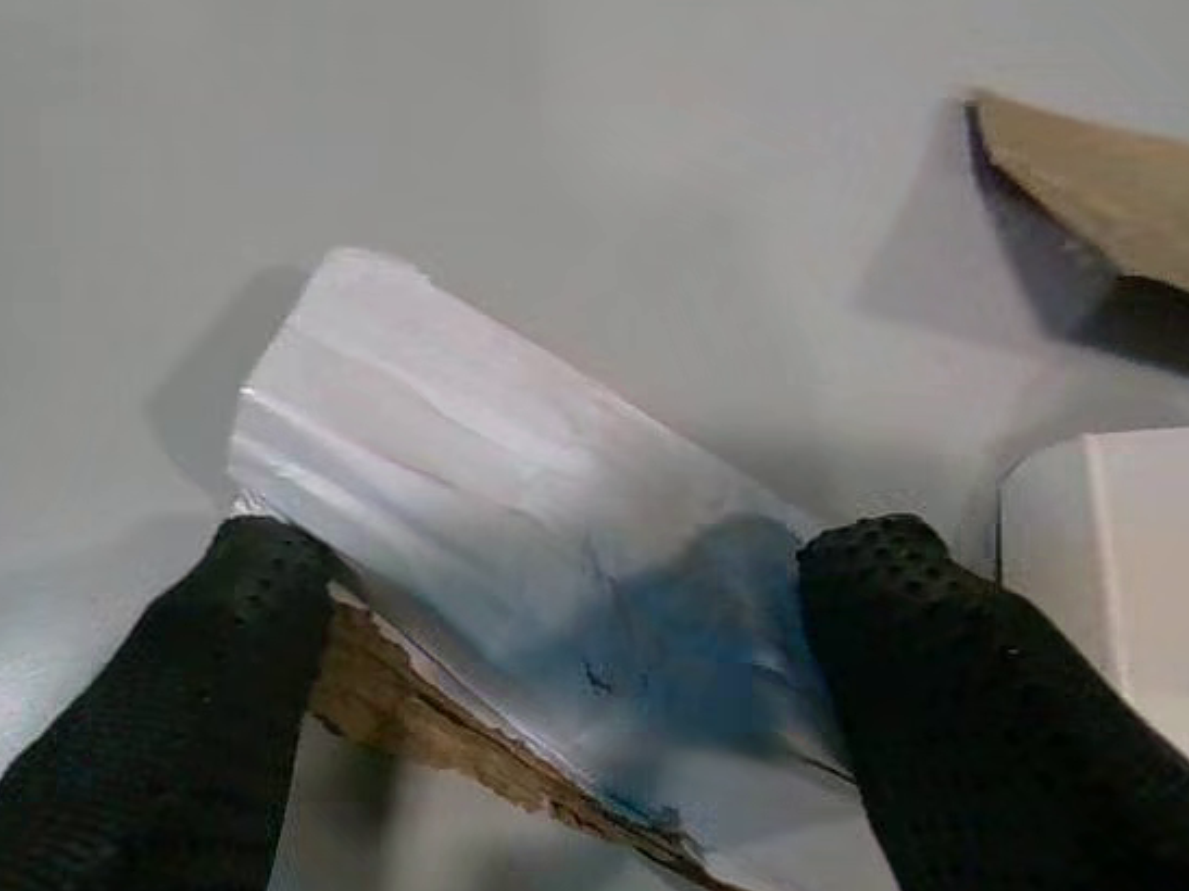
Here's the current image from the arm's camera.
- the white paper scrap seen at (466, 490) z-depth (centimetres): 9
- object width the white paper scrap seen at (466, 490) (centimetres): 4
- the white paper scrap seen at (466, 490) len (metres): 0.07
